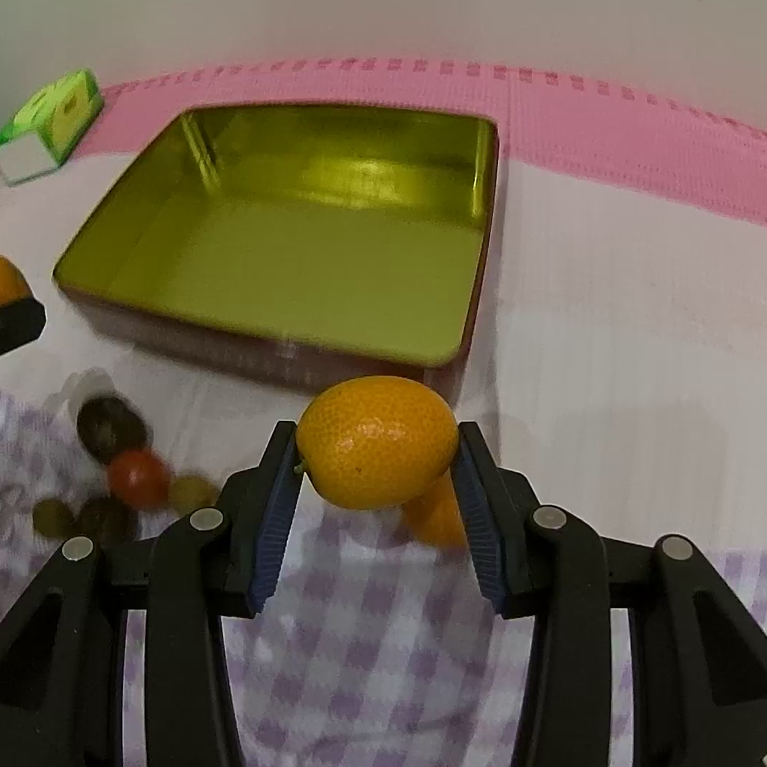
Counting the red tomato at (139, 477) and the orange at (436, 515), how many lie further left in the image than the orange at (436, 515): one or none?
one
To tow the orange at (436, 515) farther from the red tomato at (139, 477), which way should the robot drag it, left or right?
right
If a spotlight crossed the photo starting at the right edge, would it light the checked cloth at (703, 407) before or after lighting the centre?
before
